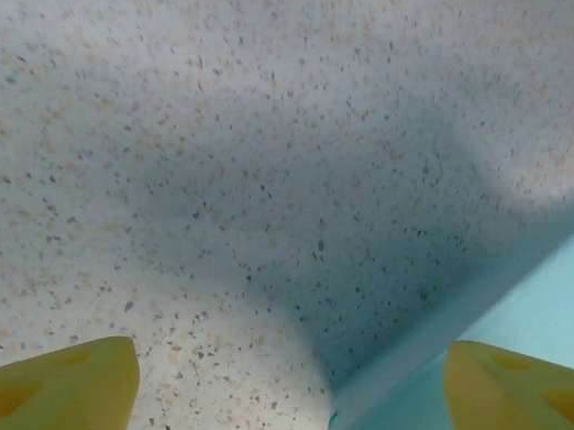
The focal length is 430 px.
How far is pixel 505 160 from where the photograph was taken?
11.02 inches

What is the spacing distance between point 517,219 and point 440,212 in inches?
2.35

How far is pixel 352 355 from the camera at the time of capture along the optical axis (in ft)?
0.69

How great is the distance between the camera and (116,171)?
0.19 metres

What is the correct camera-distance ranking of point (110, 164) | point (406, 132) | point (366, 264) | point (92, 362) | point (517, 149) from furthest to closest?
point (517, 149) → point (406, 132) → point (366, 264) → point (110, 164) → point (92, 362)

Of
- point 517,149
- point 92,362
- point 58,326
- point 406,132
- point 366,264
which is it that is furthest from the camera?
point 517,149

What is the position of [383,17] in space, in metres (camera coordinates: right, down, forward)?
(0.062, -0.128, 0.274)

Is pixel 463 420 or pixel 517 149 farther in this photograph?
pixel 517 149

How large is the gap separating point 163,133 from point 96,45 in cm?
5.4

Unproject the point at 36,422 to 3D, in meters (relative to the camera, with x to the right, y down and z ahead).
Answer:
(-0.036, 0.030, 0.061)

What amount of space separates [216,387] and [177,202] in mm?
84

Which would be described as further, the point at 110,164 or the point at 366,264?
the point at 366,264

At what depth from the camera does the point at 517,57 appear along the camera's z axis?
0.31 meters

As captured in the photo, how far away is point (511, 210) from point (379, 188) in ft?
0.32

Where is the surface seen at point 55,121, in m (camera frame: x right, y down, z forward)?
(-0.104, -0.042, 0.190)

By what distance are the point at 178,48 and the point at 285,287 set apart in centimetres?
13.4

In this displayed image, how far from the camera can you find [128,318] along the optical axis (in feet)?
0.59

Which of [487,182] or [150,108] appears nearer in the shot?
[150,108]

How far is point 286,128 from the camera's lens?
23.0cm

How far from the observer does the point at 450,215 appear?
0.25m

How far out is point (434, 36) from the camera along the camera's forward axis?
0.29 m

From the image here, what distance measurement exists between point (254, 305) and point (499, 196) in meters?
0.17

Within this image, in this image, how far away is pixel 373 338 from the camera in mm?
217
